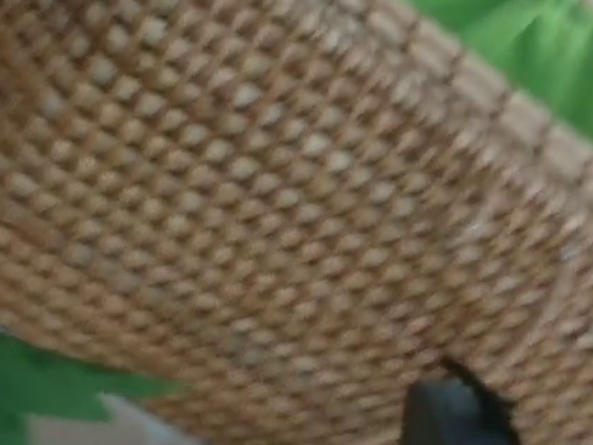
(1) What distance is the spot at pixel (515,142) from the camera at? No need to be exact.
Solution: 0.30 m
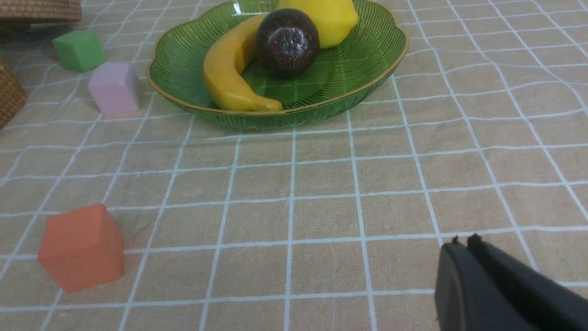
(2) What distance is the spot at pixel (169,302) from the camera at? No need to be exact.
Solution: 0.25 m
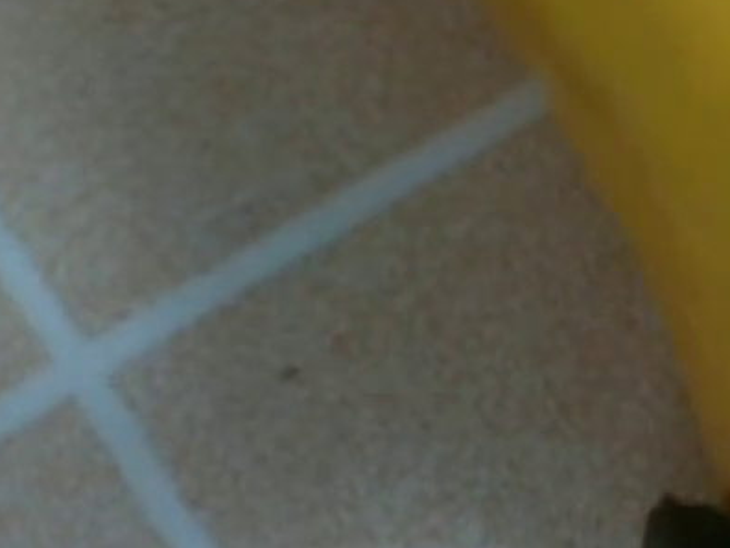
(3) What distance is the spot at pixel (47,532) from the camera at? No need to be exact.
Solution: 0.14 m
